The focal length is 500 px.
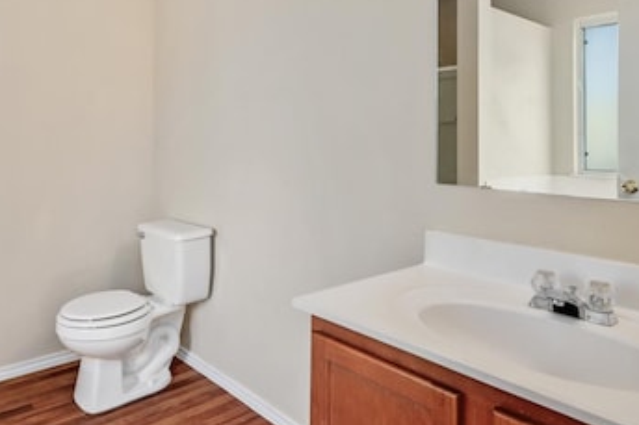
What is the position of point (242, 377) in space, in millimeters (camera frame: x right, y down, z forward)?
(-380, 750, 2394)

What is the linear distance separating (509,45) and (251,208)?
1.24m

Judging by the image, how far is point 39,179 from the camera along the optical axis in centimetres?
239

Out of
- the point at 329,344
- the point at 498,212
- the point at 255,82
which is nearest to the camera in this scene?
the point at 329,344

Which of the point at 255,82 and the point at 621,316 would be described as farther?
the point at 255,82

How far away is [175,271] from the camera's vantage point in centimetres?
241

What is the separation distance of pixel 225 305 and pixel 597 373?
1621 mm

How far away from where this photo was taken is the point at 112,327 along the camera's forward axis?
2122 mm

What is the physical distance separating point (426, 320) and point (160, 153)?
6.64 feet

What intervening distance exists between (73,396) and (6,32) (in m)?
1.80

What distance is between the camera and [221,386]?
8.21 ft

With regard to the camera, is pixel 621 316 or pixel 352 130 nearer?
pixel 621 316

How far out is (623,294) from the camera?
1.32 m

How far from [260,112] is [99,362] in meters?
1.34

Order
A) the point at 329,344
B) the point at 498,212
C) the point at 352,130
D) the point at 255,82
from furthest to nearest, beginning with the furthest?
the point at 255,82 → the point at 352,130 → the point at 498,212 → the point at 329,344

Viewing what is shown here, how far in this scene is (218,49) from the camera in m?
2.32

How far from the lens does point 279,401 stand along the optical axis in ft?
7.26

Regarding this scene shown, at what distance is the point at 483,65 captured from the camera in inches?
59.5

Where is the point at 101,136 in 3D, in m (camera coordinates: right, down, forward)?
(-1.24, -0.43, 2.60)

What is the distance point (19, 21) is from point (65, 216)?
3.44ft

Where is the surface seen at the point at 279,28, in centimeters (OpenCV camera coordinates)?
(-17, -78, 200)

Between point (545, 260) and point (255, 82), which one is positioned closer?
point (545, 260)

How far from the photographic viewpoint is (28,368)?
2.48 metres
